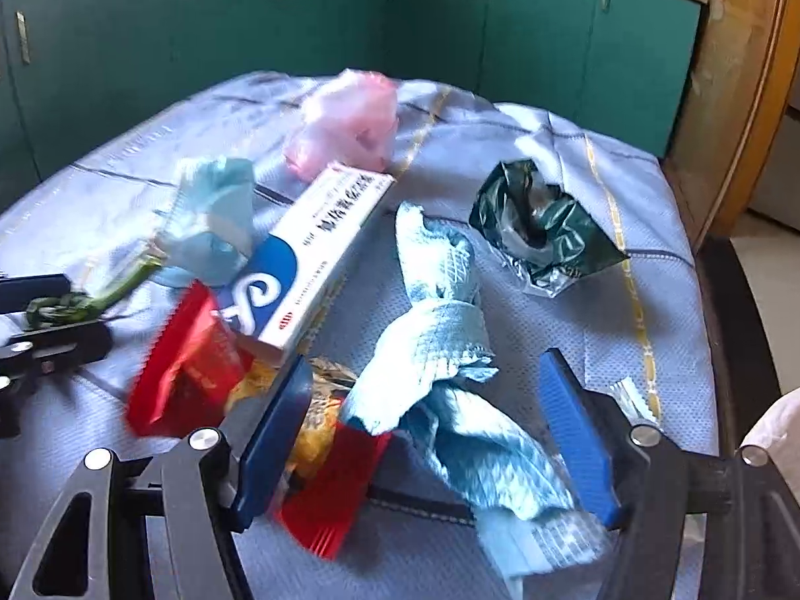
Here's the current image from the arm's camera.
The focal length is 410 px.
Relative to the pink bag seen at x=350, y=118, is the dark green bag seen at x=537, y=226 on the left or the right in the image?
right

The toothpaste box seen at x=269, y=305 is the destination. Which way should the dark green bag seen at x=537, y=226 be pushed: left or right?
left

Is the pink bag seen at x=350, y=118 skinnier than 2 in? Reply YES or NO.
NO

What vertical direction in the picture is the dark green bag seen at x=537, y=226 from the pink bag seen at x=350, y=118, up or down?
down

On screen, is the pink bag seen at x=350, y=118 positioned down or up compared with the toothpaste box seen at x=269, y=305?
up

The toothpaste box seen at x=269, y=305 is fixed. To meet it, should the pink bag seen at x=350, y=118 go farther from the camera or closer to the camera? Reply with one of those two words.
closer

